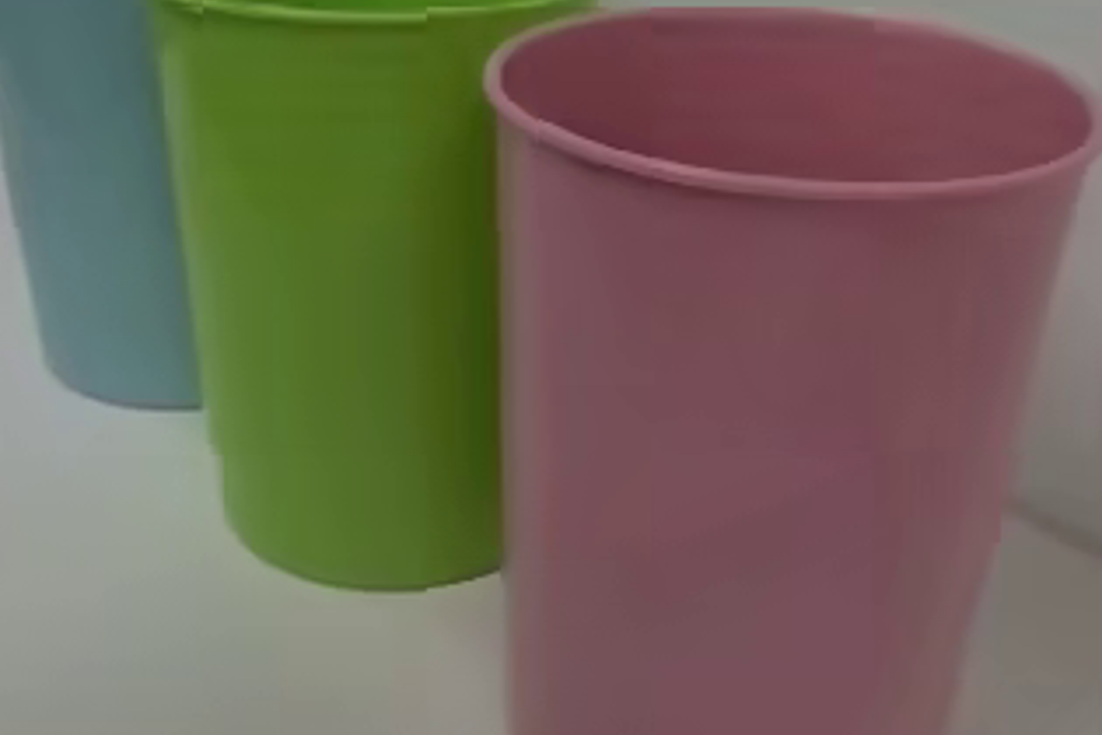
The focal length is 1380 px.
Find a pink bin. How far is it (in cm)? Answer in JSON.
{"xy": [792, 456], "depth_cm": 34.1}
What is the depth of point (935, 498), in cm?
35.9
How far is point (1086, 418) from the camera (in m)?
0.558
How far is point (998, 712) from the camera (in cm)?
49.3
